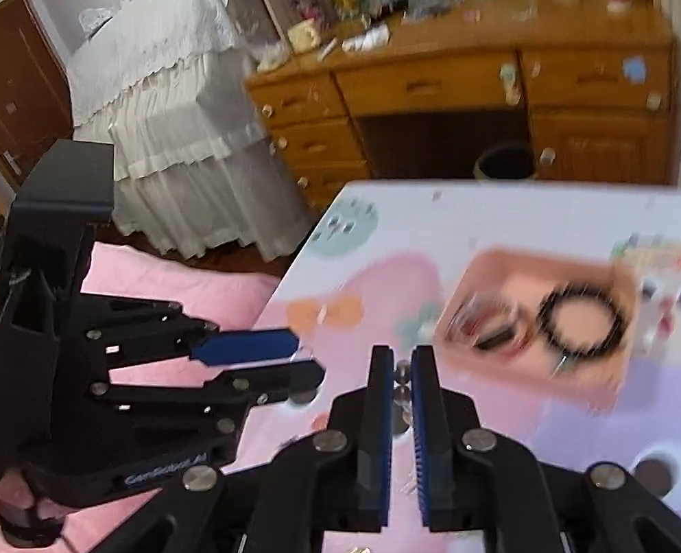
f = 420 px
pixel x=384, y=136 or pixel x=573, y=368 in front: Pixel x=573, y=368.
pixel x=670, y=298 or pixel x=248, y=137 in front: Pixel x=670, y=298.
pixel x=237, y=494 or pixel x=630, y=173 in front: Pixel x=237, y=494.
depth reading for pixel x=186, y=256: 77.7 inches.
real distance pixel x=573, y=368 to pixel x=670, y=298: 5.2 inches.
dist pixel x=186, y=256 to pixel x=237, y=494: 80.4 inches.
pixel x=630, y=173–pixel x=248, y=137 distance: 46.9 inches.
